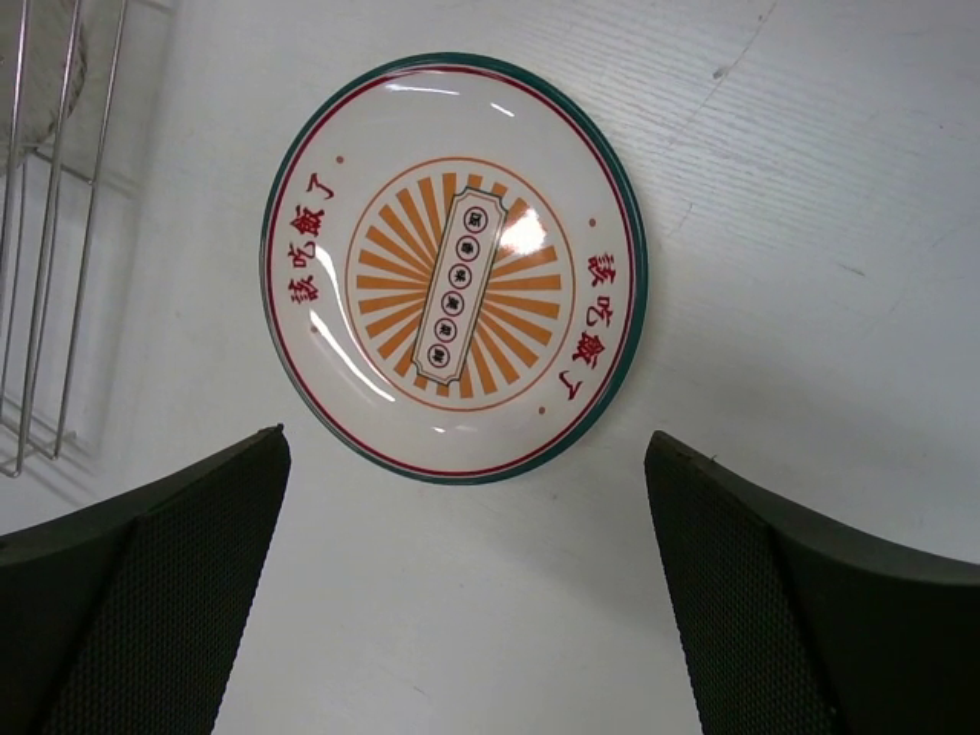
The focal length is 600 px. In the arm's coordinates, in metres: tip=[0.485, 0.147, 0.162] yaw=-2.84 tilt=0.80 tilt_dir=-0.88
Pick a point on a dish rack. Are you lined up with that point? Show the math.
Dish rack: pixel (32, 256)
Going straight down, the gripper lands at: (578, 371)
Gap right in the picture ≈ -0.389 m
Gap up in the picture ≈ 0.054 m
Picture right, in the arm's axes = (cos(yaw), sin(yaw)) = (cos(-2.84), sin(-2.84)) = (-0.955, -0.297)
Picture up, in the arm's axes = (-sin(yaw), cos(yaw)) = (0.297, -0.955)
Move = gap right × picture right + gap up × picture up = -0.389 × (-0.955, -0.297) + 0.054 × (0.297, -0.955) = (0.388, 0.064) m
Goal = tip + move = (0.485, 0.147) + (0.388, 0.064) = (0.873, 0.211) m
Length of the move = √(0.388² + 0.064²) = 0.393 m
Lined up (within 0.02 m)? 0.393 ≥ 0.02, so no
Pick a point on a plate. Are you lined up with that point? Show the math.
Plate: pixel (454, 245)
Going straight down, the gripper lands at: (578, 371)
Gap right in the picture ≈ -0.062 m
Gap up in the picture ≈ 0.055 m
Picture right, in the arm's axes = (cos(yaw), sin(yaw)) = (cos(-2.84), sin(-2.84)) = (-0.955, -0.297)
Picture up, in the arm's axes = (-sin(yaw), cos(yaw)) = (0.297, -0.955)
Move = gap right × picture right + gap up × picture up = -0.062 × (-0.955, -0.297) + 0.055 × (0.297, -0.955) = (0.076, -0.034) m
Goal = tip + move = (0.485, 0.147) + (0.076, -0.034) = (0.561, 0.113) m
Length of the move = √(0.076² + (-0.034)²) = 0.083 m
Lined up (within 0.02 m)? 0.083 ≥ 0.02, so no
